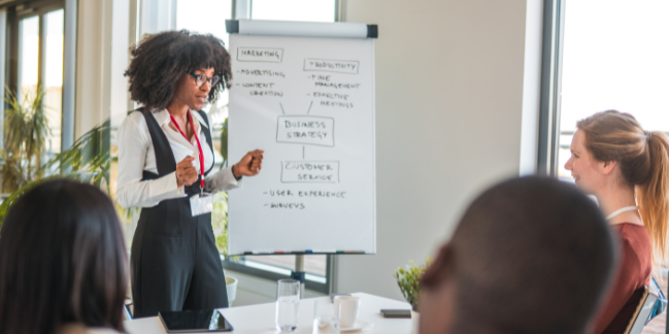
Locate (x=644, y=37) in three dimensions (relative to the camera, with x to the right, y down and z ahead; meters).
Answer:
(1.40, -0.58, 2.70)

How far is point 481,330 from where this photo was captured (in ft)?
1.61

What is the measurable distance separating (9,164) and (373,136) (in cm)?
277

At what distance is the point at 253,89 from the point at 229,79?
0.83 feet

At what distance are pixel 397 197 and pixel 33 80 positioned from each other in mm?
2878

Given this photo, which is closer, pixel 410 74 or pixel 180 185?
pixel 180 185

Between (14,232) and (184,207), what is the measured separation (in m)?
1.37

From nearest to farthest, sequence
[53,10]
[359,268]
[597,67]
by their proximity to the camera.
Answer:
[597,67]
[359,268]
[53,10]

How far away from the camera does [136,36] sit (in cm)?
422

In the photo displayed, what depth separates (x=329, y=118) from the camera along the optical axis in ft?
9.83

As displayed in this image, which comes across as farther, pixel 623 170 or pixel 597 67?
pixel 597 67

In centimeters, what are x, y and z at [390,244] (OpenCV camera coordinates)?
(32, 44, 337)

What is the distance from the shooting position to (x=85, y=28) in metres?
4.36

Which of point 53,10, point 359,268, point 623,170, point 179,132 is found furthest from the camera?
point 53,10

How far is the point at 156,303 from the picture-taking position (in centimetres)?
220

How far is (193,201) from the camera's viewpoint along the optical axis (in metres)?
2.28

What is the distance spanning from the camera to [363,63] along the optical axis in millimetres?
3063

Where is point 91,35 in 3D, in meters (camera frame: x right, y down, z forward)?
(-1.79, -0.97, 4.35)

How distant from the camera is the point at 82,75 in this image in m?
4.36

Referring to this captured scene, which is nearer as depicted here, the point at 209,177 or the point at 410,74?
the point at 209,177

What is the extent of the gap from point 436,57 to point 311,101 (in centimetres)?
73

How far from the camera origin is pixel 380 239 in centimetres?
340

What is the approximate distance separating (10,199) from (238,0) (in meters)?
2.00
